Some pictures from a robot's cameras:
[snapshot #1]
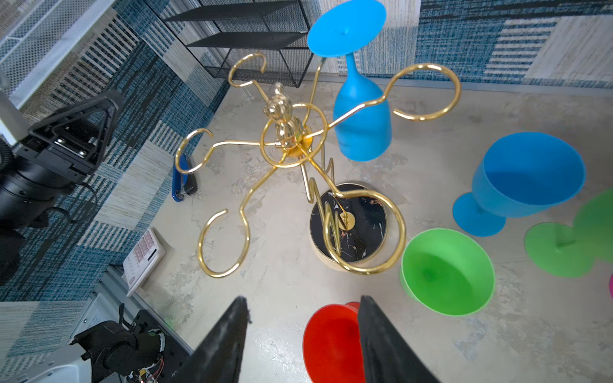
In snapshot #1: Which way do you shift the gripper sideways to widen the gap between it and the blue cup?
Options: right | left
left
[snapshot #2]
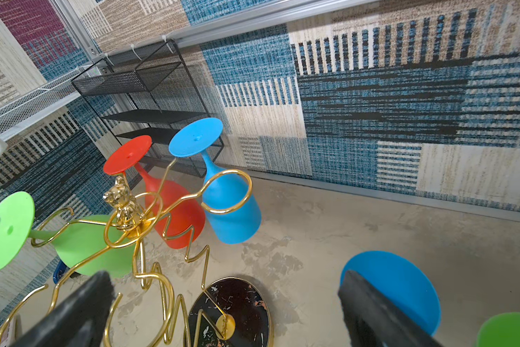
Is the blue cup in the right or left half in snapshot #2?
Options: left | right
right
